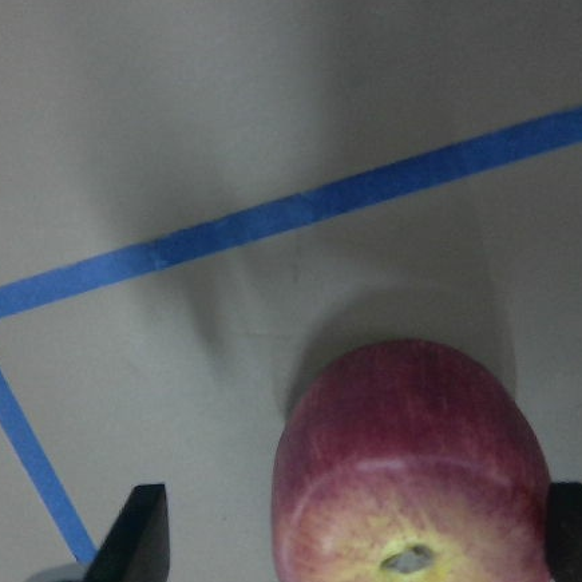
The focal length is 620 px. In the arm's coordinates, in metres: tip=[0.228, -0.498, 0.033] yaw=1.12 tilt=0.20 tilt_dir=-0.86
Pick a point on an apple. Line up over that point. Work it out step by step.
Apple: at (412, 480)
Spot straight below the gripper: (352, 495)
Offset right in the image ≈ 0.013 m
Offset up in the image ≈ 0.014 m
Image right, in the arm's axes = (cos(yaw), sin(yaw)) = (cos(1.12), sin(1.12)) = (0.436, 0.900)
Image up, in the arm's axes = (-sin(yaw), cos(yaw)) = (-0.900, 0.436)
Move = offset right × image right + offset up × image up = 0.013 × (0.436, 0.900) + 0.014 × (-0.900, 0.436) = (-0.007, 0.018) m
New position = tip + move = (0.228, -0.498) + (-0.007, 0.018) = (0.221, -0.480) m
Length of the move = √((-0.007)² + 0.018²) = 0.019 m
Lined up already (within 0.02 m)? 0.019 < 0.02, so yes
